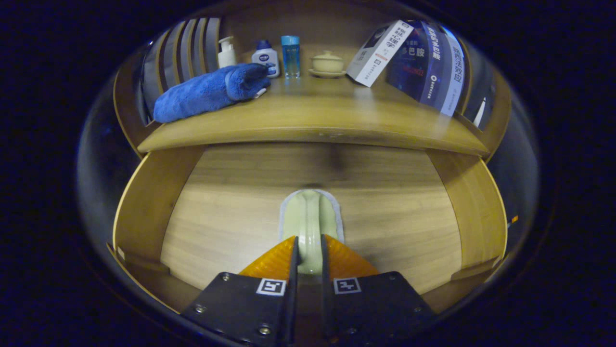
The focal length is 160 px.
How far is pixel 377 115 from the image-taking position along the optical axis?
5.57 inches

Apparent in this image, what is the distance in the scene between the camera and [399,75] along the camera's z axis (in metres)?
0.244

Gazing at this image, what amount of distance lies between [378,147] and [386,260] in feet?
0.791

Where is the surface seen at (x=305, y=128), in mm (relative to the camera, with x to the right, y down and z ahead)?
(-5, -47, 121)

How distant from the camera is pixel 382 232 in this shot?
17.6 centimetres

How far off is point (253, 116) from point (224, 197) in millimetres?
149

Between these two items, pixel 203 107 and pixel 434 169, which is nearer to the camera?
pixel 203 107

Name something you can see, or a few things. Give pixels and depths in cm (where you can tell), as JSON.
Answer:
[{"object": "clear blue glass bottle", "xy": [290, 55]}, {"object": "saucer", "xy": [328, 74], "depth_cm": 26.0}, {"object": "white pump bottle", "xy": [226, 52]}, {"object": "open drawer", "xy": [144, 202]}, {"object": "blue cap", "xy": [263, 45]}, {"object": "rolled blue terry towel", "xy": [207, 91], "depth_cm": 12.4}]

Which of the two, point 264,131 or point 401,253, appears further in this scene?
point 401,253

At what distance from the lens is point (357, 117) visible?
13.5cm

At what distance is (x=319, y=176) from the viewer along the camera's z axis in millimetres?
241

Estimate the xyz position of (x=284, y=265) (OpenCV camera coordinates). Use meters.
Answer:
(-0.019, 0.067, 0.092)

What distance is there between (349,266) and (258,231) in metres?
0.130

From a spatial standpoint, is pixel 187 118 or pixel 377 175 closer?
pixel 187 118

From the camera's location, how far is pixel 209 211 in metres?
0.196

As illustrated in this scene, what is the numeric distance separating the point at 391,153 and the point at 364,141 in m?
0.193

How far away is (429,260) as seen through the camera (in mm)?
139

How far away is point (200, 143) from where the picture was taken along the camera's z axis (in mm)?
126
